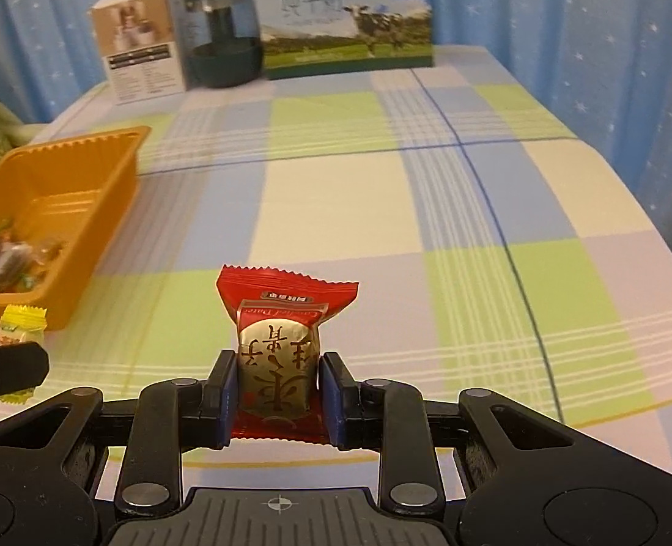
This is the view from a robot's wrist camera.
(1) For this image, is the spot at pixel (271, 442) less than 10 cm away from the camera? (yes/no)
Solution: No.
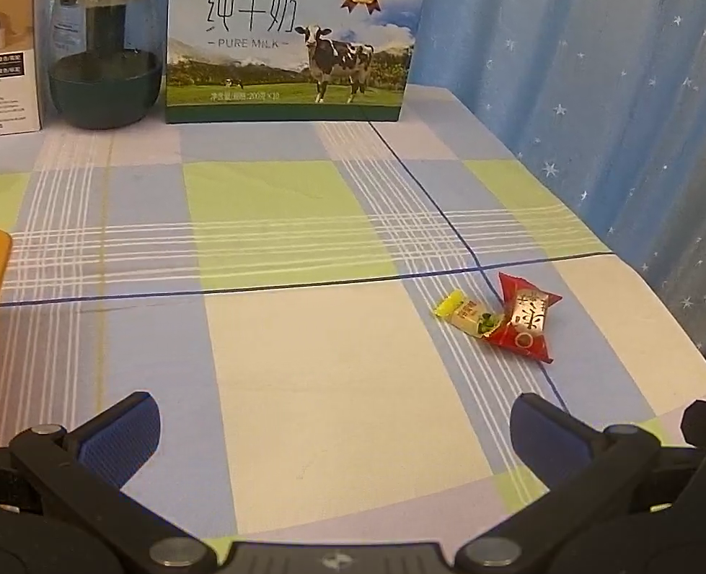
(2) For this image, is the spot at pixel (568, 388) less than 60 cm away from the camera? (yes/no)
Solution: Yes.
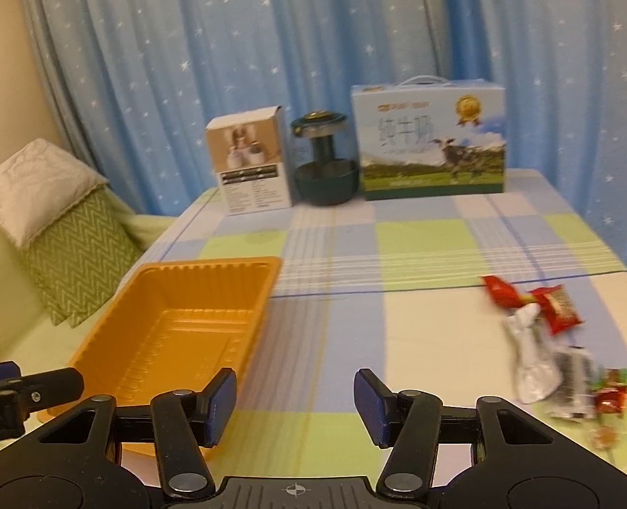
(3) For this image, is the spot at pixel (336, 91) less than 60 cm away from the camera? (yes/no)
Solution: No.
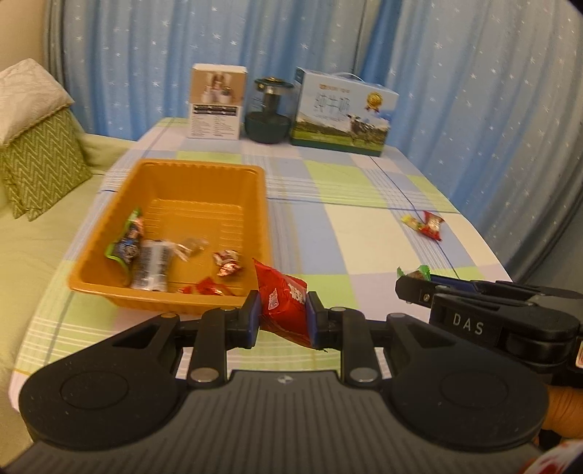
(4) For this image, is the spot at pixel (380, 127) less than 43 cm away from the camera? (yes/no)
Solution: No.
